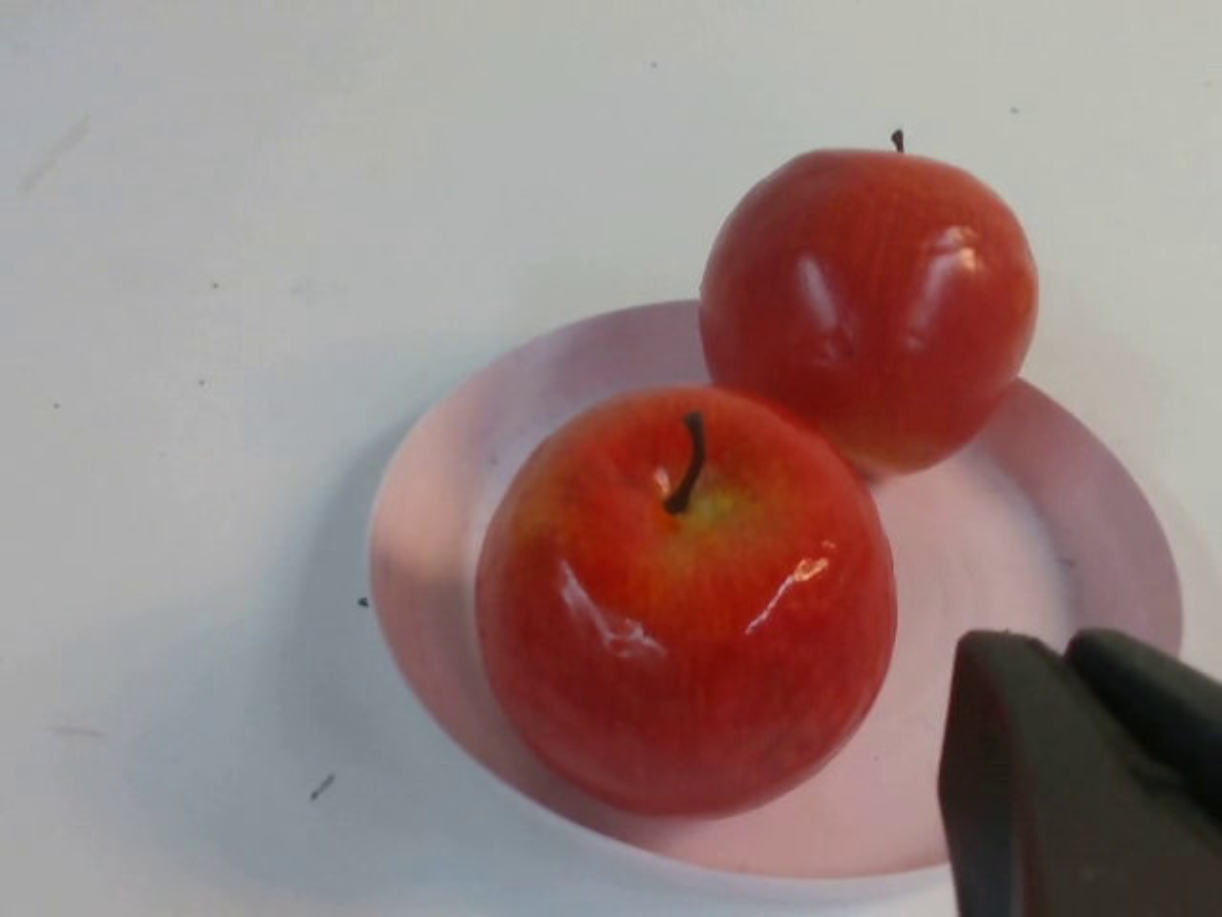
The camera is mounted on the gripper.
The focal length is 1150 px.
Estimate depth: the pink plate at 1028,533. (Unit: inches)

11.4 in

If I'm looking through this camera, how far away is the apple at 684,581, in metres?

0.189 m

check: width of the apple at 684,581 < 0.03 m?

no

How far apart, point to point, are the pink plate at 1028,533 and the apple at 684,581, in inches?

5.4 in

